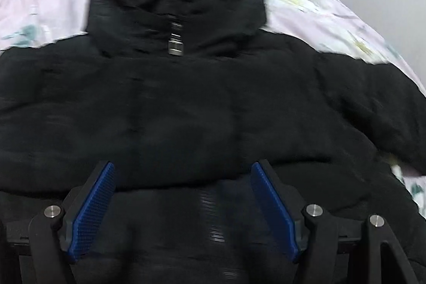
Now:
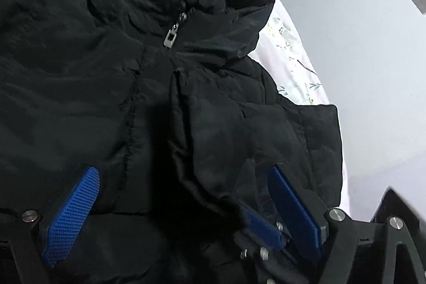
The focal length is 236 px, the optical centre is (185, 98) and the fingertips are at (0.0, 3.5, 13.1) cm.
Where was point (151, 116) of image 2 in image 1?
[155, 105]
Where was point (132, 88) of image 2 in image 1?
[135, 91]
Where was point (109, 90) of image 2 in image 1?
[117, 98]
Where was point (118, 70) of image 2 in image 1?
[122, 83]
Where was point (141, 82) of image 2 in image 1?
[143, 84]
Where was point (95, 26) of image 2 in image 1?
[103, 62]
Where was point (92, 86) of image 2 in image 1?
[105, 99]
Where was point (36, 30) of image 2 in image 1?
[58, 79]
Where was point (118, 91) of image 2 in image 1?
[124, 96]
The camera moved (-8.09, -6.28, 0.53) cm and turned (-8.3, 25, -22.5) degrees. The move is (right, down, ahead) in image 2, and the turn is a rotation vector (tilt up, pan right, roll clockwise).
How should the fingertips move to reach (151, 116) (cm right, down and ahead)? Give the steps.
Same point in image 1: (155, 105)
Lens distortion: small
Without the rotation = (155, 105) rotated by (8.3, -25, 22.5) degrees = (45, 32)
Shift in x = 45 − 151 = -106 px
Pixels from centre = 45 − 185 = -140 px
Depth = (focal length × move right − pixels from centre × move ahead) / shift = (236 × (-8.09) − (-140) × 0.53) / (-106) = (-1909.24 − (-74.2)) / (-106) = -1835.04 / (-106) = 17.3 cm
Right of the camera = (x − centre x) × depth / focal length = (151 − 185) × 17.3 / 236 = -2.5 cm
Down from the camera = (y − centre y) × depth / focal length = (116 − 98) × 17.3 / 236 = 1.3 cm
From the fingertips = (right, down, depth) − fingertips = (-2.5, 1.3, 17.3) − (0.0, 3.5, 13.1) = (-2.5, -2.2, 4.2) cm
Would the fingertips close on that exact spot? no
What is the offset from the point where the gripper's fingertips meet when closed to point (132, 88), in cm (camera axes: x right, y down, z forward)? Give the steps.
Same point in image 1: (135, 91)
Lens distortion: small
Without the rotation = (135, 91) rotated by (8.3, -25, 22.5) degrees = (24, 5)
Shift in x = 24 − 132 = -108 px
Pixels from centre = 24 − 185 = -161 px
Depth = (focal length × move right − pixels from centre × move ahead) / shift = (236 × (-8.09) − (-161) × 0.53) / (-108) = (-1909.24 − (-85.33)) / (-108) = -1823.91 / (-108) = 16.9 cm
Right of the camera = (x − centre x) × depth / focal length = (132 − 185) × 16.9 / 236 = -3.8 cm
Down from the camera = (y − centre y) × depth / focal length = (88 − 98) × 16.9 / 236 = -0.7 cm
From the fingertips = (right, down, depth) − fingertips = (-3.8, -0.7, 16.9) − (0.0, 3.5, 13.1) = (-3.8, -4.2, 3.8) cm
Would the fingertips close on that exact spot? no
